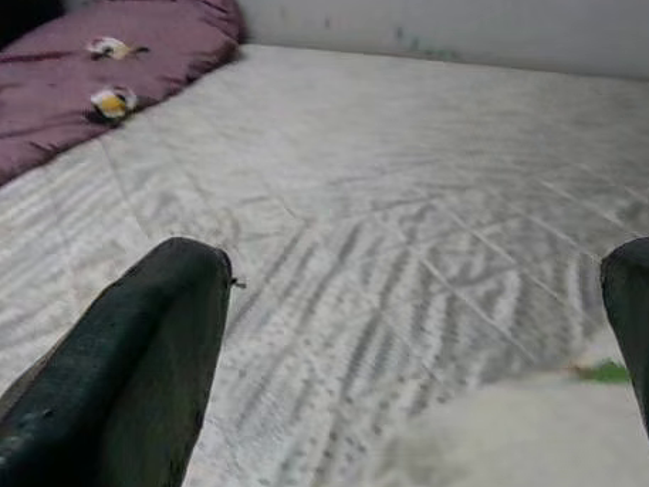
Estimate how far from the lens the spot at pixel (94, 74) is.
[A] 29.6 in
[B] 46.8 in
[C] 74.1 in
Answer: B
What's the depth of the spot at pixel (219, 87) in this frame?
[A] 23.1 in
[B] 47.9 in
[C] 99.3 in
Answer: B
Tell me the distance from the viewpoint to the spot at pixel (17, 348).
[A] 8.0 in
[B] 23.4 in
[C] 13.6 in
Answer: B
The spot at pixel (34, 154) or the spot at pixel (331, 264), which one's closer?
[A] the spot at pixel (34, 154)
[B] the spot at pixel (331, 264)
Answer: B
